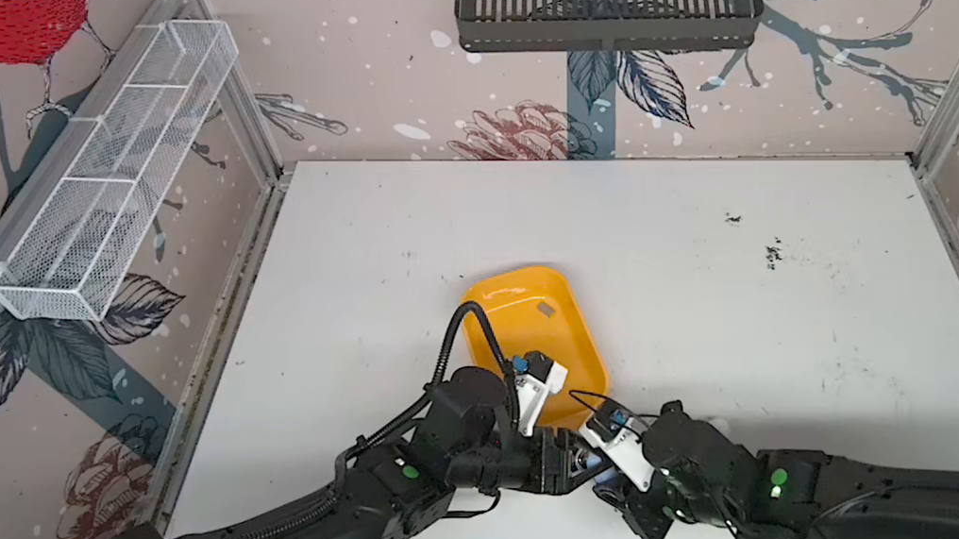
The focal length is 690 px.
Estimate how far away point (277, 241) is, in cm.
115.0
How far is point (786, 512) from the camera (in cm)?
60.1
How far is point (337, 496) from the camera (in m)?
0.568
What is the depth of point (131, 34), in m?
0.897
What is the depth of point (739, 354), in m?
0.986
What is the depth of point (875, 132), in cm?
122.8
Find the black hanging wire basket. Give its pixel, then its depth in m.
(605, 0), 1.058 m
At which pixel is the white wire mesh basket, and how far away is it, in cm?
(72, 244), 72.6 cm
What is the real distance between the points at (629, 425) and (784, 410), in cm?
32.6
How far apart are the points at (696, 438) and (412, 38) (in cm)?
76.7
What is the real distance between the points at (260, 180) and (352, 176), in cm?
18.4
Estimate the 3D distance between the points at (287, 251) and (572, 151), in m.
0.520
